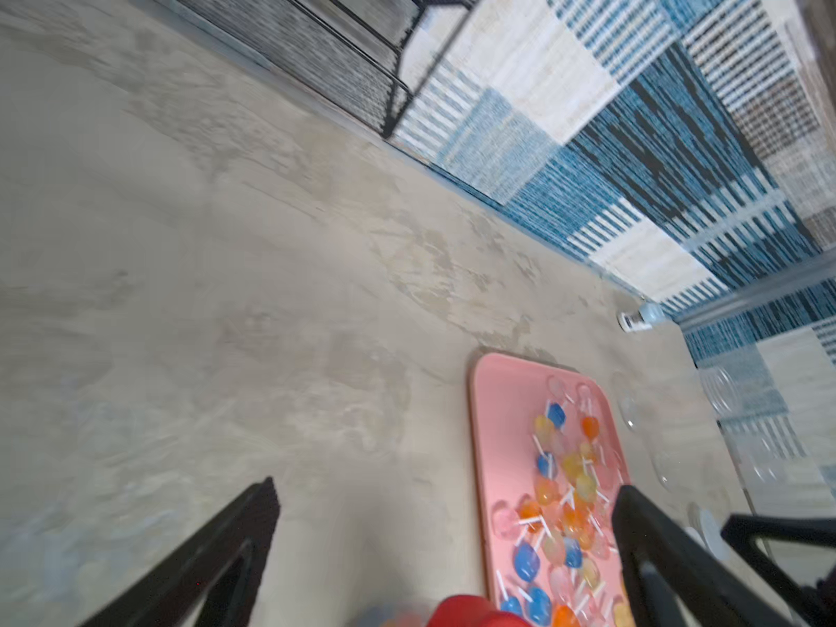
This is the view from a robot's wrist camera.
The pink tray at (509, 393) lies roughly 26.3 centimetres from the fingertips.
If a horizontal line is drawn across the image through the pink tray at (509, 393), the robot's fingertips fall below it.
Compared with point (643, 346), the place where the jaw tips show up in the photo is lower.
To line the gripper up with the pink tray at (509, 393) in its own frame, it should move 6.3 centimetres to the right and 14.3 centimetres down.
